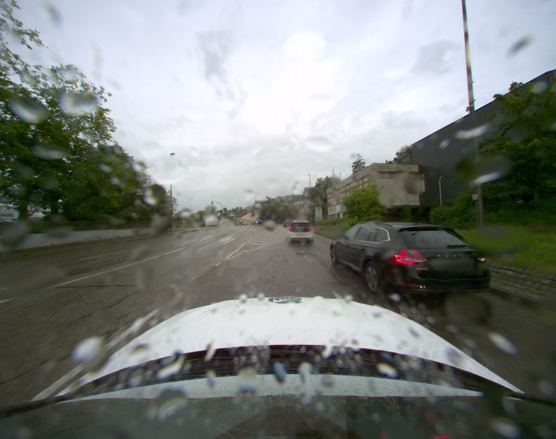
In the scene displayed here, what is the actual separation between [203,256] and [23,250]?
11456mm

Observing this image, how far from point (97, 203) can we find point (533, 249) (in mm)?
26292

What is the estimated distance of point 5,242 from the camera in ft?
36.1

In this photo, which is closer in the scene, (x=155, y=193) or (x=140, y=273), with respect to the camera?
(x=140, y=273)

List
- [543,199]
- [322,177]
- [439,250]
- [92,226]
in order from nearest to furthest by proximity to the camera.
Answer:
[439,250]
[543,199]
[92,226]
[322,177]

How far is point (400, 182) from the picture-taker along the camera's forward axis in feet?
81.1

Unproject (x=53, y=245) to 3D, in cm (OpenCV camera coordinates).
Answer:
(-1464, 175, 1335)

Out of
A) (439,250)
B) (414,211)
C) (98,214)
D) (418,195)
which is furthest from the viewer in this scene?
(414,211)

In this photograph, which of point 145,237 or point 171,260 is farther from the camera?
point 145,237

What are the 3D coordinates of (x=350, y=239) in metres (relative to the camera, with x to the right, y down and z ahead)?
(1.98, 0.60, 6.03)

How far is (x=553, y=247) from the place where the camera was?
4.98m

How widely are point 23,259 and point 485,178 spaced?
24.8m

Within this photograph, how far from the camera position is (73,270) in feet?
23.0

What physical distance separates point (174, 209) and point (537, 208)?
102 feet

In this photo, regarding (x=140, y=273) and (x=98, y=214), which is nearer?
(x=140, y=273)

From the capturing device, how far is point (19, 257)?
961 cm

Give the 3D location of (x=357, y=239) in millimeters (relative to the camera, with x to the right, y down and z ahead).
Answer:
(1907, 537, 5246)

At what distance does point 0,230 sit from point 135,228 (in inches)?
340

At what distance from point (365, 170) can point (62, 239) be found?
29.0m

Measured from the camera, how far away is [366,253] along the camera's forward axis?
15.0 ft

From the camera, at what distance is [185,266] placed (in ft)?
23.4

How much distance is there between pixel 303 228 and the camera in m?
13.4

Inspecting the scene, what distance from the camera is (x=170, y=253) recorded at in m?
9.95
